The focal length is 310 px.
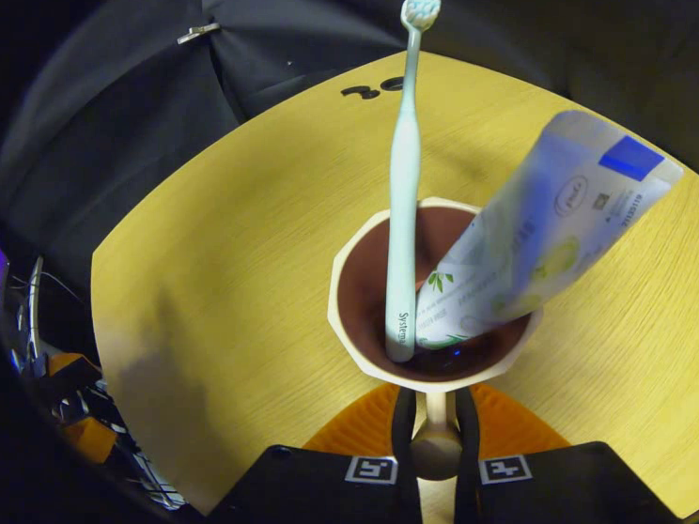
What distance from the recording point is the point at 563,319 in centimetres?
16.3

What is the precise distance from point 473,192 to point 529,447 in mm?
233

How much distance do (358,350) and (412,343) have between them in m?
0.031

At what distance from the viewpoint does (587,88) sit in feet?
0.725

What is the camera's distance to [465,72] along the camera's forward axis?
352 millimetres

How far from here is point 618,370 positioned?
0.130 meters

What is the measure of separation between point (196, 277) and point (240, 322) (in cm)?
10.1

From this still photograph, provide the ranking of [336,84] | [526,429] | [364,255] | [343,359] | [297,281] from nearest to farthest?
[526,429], [364,255], [343,359], [297,281], [336,84]

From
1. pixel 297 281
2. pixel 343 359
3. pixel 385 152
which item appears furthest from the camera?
pixel 385 152

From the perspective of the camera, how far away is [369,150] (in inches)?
12.79

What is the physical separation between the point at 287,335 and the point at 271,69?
79.2 cm

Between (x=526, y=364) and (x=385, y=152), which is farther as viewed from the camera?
(x=385, y=152)

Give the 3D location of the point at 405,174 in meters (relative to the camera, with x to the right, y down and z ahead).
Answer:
(0.019, -0.036, 0.103)

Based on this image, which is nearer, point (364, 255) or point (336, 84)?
point (364, 255)

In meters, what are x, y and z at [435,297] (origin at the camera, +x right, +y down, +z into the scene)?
(0.030, 0.014, 0.104)

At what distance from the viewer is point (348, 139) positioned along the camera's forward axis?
35.3 centimetres

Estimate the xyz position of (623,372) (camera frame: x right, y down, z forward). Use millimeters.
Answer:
(173, 92, 127)

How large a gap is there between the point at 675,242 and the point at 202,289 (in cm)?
46.0

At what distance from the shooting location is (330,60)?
0.571 metres

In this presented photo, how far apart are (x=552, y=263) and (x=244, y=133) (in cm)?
53.3

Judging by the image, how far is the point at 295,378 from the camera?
0.216m

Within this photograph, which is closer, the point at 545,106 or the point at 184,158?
the point at 545,106

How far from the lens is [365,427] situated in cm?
9.2
